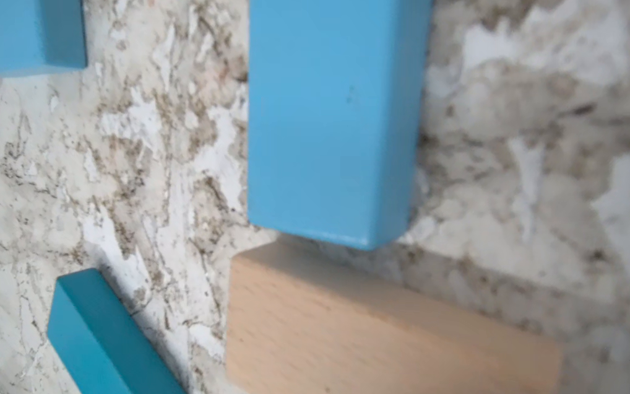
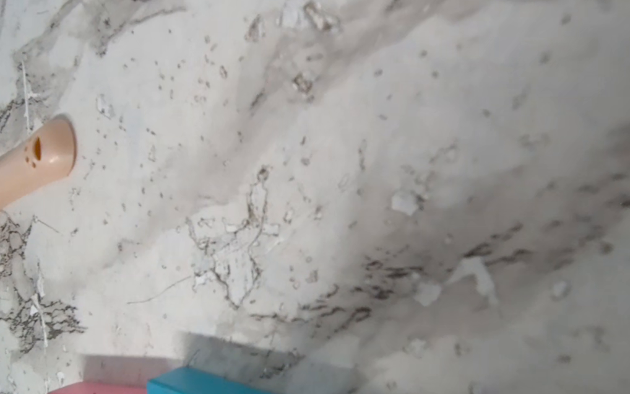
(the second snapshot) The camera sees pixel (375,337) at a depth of 10 cm.
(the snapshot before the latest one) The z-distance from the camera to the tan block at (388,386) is 7 cm.
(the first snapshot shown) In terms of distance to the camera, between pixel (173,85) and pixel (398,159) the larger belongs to pixel (173,85).
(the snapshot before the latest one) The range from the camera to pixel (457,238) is 7 cm.
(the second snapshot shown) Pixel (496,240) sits 9 cm from the camera.
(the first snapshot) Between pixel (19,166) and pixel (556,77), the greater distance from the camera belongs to pixel (19,166).
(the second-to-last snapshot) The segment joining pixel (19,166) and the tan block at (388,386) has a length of 18 cm.
